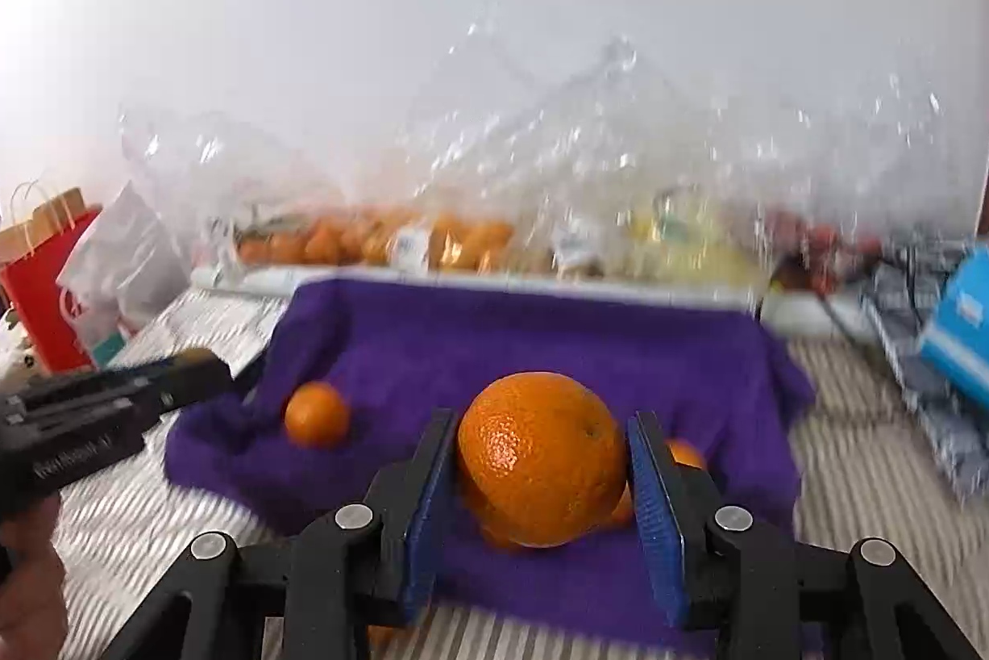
Q: The large orange located at 542,457: how wide? No need to be exact.
A: 37 mm
Q: Compare the depth of the large orange located at 542,457 and the small orange located at 315,414; which is closer to the camera?
A: The large orange
